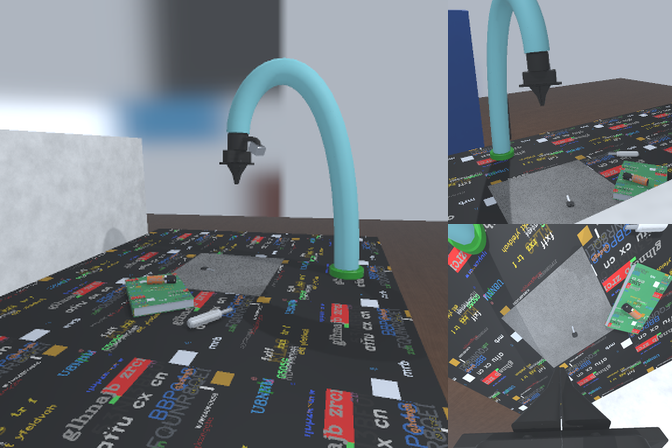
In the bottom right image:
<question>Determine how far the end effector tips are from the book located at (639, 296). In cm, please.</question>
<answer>Close to 36.4cm.</answer>
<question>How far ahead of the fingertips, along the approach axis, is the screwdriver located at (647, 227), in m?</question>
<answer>0.244m ahead.</answer>
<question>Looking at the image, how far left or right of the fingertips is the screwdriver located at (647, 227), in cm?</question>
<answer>That's 22.5cm right.</answer>
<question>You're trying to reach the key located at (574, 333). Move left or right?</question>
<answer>My answer: right.</answer>
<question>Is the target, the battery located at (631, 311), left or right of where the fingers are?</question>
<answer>Right!</answer>
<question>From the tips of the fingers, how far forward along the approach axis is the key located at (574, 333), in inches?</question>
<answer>Something like 9.9in.</answer>
